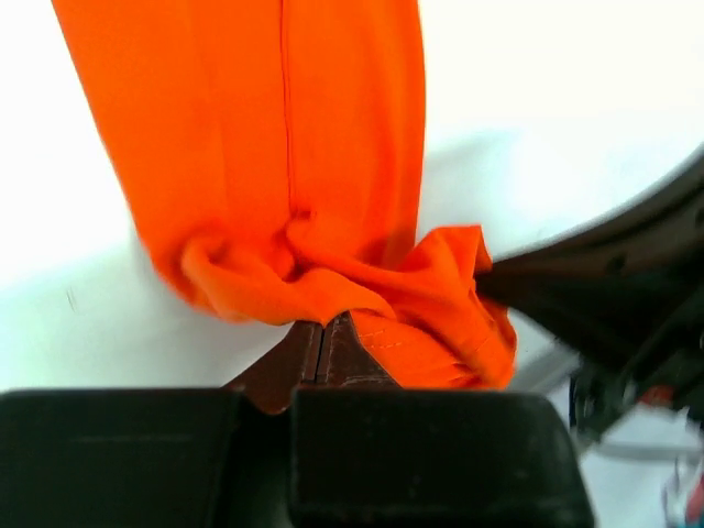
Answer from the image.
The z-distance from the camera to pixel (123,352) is 8.9 in.
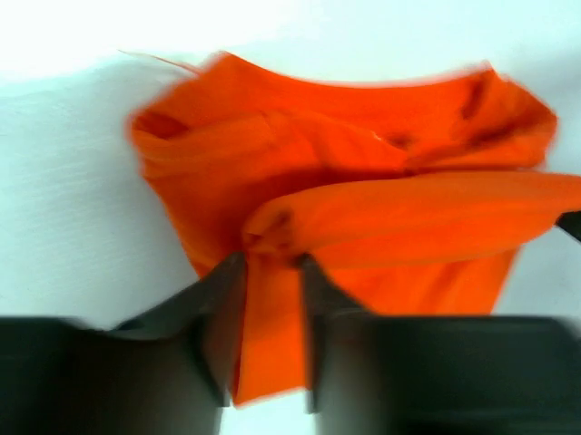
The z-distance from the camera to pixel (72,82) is 5.9 in.
